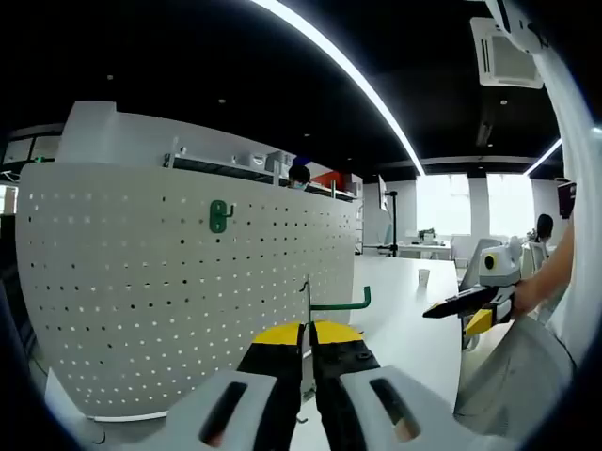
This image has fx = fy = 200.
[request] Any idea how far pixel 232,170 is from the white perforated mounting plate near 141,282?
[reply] Pixel 232,170 and the white perforated mounting plate near 141,282 sit about 253.6 cm from each other.
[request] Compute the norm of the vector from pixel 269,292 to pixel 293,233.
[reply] The distance separating pixel 269,292 and pixel 293,233 is roughly 11.5 cm.
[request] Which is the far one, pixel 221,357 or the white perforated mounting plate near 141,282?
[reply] Seen from the camera, of pixel 221,357 and the white perforated mounting plate near 141,282 the further one is pixel 221,357.
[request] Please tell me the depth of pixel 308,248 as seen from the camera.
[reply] Along the camera's viewing axis, pixel 308,248 is 40.0 cm out.
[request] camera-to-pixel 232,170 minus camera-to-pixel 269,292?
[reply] The front-to-back separation from pixel 269,292 back to pixel 232,170 is 212.0 cm.
